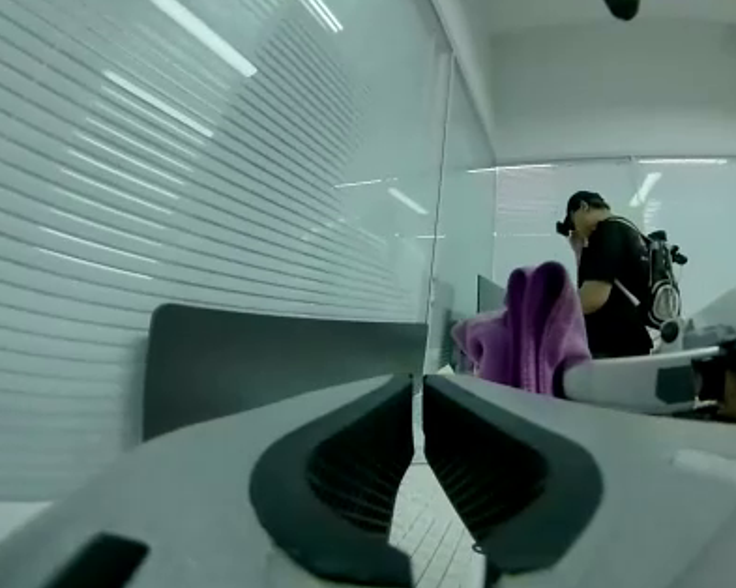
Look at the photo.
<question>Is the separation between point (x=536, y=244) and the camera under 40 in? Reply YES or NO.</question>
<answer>NO.</answer>
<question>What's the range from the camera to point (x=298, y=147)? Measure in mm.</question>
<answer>513 mm from the camera.</answer>
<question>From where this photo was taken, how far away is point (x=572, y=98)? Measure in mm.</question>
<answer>Estimated at 1677 mm.</answer>
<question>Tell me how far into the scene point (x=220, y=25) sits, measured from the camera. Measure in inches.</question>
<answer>12.4 in.</answer>
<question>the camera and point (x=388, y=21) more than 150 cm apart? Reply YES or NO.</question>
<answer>NO.</answer>
